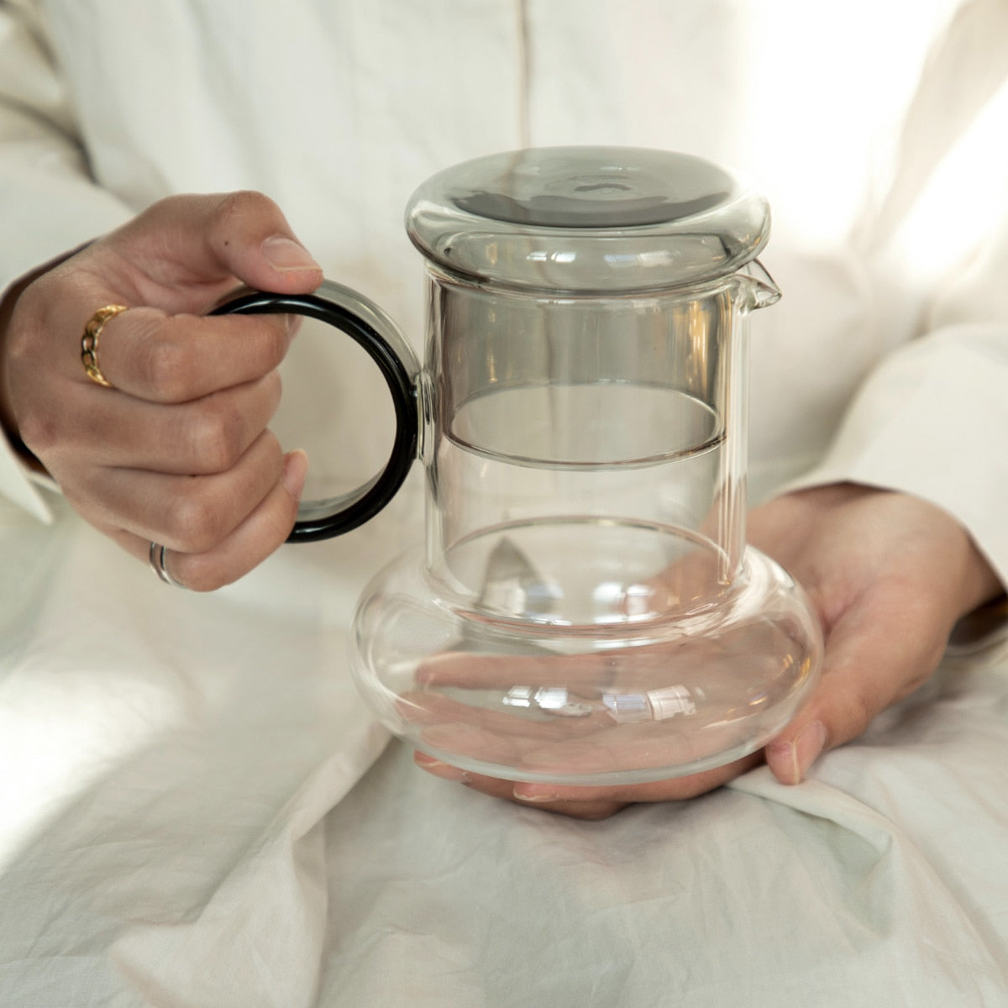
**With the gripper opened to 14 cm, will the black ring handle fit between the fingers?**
Yes

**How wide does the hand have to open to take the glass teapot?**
For the glass teapot, the width is 10.7 cm.

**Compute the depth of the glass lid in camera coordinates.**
The z-distance from the camera to the glass lid is 37.7 cm.

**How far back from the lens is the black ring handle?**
The image puts the black ring handle at a depth of 41.9 cm.

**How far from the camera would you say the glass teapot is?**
Along the camera's viewing axis, the glass teapot is 43.8 cm out.

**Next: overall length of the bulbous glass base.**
Taking its longest dimension, the bulbous glass base measures about 11.0 cm.

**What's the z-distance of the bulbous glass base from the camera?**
The distance from the camera to the bulbous glass base comes out to 39.3 cm.

